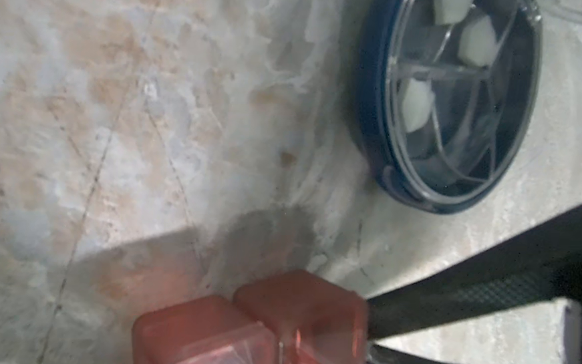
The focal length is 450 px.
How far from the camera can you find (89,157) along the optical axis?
0.09 metres

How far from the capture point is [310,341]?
0.11m

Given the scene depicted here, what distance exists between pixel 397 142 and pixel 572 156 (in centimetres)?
13.2

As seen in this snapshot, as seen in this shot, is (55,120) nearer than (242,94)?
Yes

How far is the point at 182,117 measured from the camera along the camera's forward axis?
103mm

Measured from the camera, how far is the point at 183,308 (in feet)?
0.35

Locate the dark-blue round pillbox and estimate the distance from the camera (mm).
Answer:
[446,72], 146 mm

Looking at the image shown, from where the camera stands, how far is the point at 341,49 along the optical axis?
13.2cm

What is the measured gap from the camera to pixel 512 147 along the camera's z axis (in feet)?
0.53

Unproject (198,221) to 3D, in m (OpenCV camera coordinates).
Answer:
(-0.023, 0.009, 0.110)

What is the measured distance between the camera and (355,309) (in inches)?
4.84

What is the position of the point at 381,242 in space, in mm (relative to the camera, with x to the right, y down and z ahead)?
(27, 18, 157)

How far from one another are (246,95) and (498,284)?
0.244ft

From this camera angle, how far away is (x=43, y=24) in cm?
7.9

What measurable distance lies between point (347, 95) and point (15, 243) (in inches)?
3.79

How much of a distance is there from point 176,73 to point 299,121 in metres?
0.04

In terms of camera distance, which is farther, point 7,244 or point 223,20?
point 223,20
